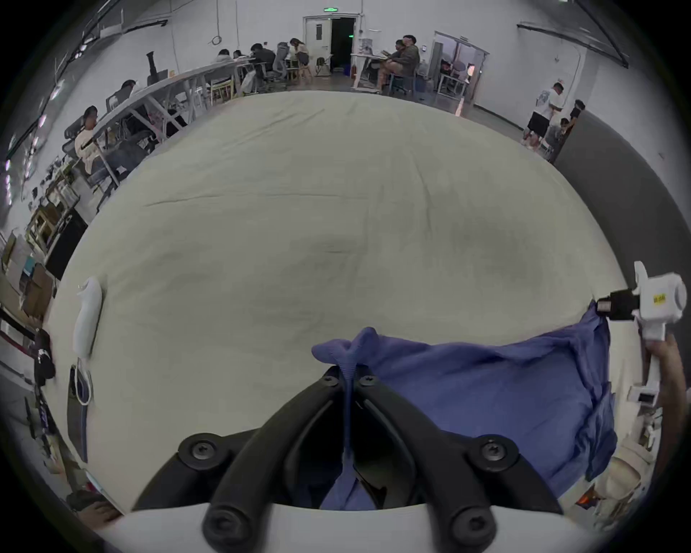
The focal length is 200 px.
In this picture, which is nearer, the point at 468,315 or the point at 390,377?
the point at 390,377

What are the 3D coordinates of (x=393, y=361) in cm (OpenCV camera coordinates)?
(4.0, 7.1, 15.9)

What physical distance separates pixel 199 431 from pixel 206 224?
0.863ft

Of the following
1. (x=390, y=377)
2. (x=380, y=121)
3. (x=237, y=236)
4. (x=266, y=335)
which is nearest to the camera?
(x=390, y=377)

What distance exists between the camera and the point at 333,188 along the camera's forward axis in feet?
0.953

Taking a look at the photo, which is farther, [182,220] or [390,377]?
[182,220]

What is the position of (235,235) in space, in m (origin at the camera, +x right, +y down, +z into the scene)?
(-0.143, -0.053, 0.238)

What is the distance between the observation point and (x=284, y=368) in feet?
0.554

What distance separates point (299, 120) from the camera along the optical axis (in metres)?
0.450

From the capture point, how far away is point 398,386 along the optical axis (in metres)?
0.129

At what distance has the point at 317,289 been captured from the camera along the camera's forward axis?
209 mm

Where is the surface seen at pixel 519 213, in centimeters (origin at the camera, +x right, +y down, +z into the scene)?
(37.1, -13.5, 32.0)

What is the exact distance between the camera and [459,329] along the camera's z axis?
0.196 meters

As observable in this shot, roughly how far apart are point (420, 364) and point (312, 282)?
0.434 feet

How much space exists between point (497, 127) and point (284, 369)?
5.861 metres

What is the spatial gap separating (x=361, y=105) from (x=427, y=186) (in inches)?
21.06

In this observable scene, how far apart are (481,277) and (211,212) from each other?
0.394 metres

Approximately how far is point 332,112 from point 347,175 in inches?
15.33

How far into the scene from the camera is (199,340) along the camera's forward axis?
0.564ft

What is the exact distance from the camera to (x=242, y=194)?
10.98 inches

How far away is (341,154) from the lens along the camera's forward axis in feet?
1.140

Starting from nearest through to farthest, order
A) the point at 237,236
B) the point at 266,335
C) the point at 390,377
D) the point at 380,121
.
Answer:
the point at 390,377
the point at 266,335
the point at 237,236
the point at 380,121

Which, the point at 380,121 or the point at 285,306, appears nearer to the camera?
the point at 285,306
